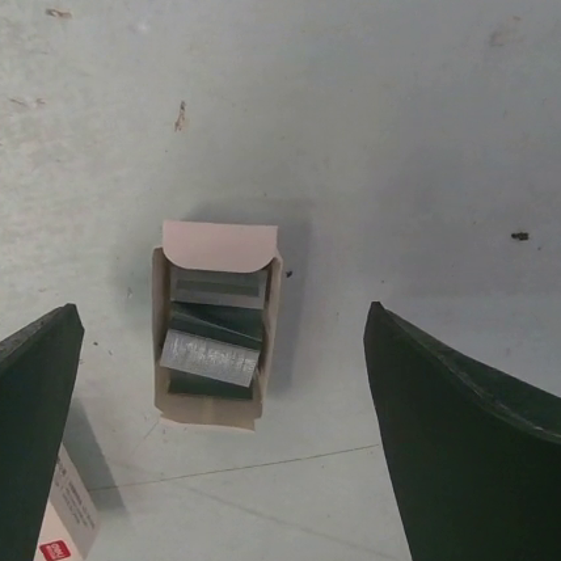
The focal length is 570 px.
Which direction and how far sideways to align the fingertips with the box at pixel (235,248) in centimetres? Something like 0.4 cm to the right.
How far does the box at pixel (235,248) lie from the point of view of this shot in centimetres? 13.9 cm or so.
